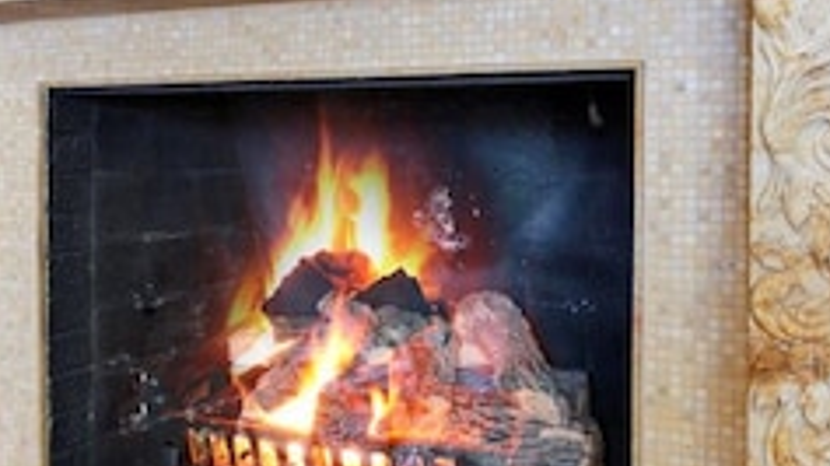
Query: how far is it the firebox at column 355, row 324 to the burning log at column 425, row 390
Result: 0.14 m
